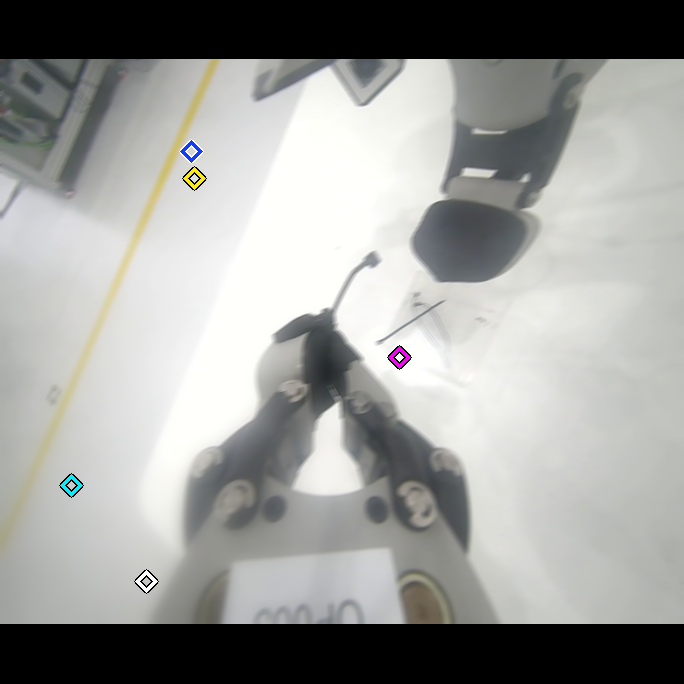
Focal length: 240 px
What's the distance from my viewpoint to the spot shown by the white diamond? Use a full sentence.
The distance from the camera to the spot shown by the white diamond comes out to 124 centimeters.
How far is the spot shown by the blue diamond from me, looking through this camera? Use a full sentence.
Along the camera's viewing axis, the spot shown by the blue diamond is 166 centimeters out.
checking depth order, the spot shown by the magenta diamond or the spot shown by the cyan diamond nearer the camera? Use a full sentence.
Comparing how far the spot shown by the magenta diamond and the spot shown by the cyan diamond are from the camera, the nearer is the spot shown by the magenta diamond.
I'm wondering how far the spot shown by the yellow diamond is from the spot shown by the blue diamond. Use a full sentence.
The estimated distance from the spot shown by the yellow diamond to the spot shown by the blue diamond is 23 centimeters.
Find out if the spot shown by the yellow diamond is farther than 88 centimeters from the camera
Yes
